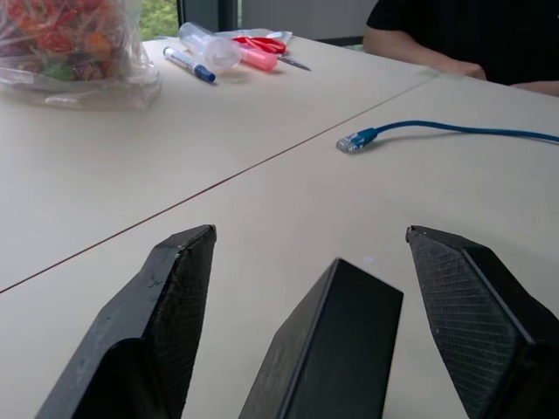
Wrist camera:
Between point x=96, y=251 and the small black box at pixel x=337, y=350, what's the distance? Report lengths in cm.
Roughly 14.7 centimetres.
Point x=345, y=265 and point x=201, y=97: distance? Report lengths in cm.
Roughly 32.5 centimetres.
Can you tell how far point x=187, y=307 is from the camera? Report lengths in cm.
Roughly 7.4 centimetres.
